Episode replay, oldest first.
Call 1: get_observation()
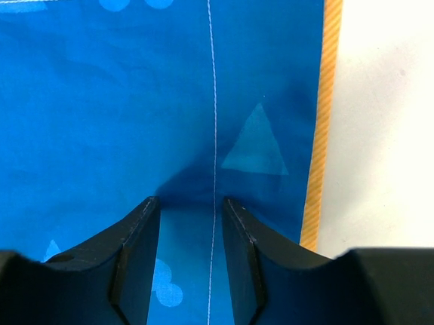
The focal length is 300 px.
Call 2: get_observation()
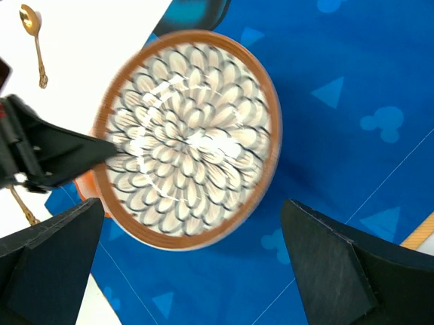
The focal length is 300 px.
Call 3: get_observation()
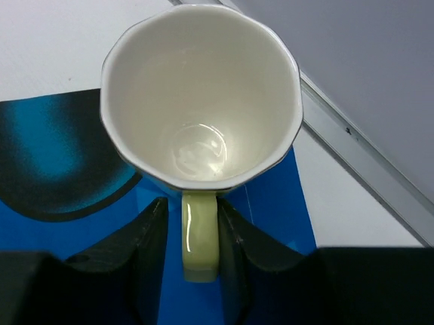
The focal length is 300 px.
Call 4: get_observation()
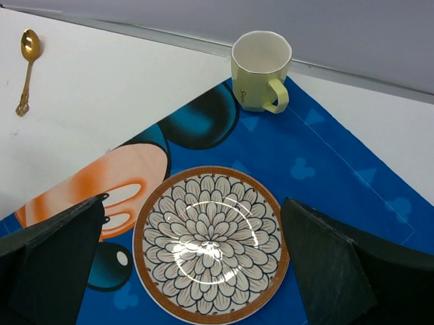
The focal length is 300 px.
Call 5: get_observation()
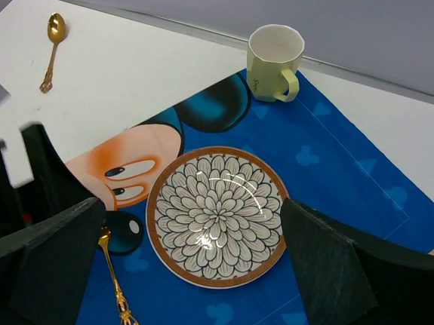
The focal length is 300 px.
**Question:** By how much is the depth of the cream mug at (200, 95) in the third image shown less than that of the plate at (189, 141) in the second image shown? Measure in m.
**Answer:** 0.139 m.

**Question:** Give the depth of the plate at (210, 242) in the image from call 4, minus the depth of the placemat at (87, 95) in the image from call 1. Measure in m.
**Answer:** 0.262 m.

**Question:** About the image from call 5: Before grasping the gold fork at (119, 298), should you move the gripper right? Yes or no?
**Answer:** No.

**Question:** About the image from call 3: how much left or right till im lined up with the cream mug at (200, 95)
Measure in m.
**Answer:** Right by 0.005 m.

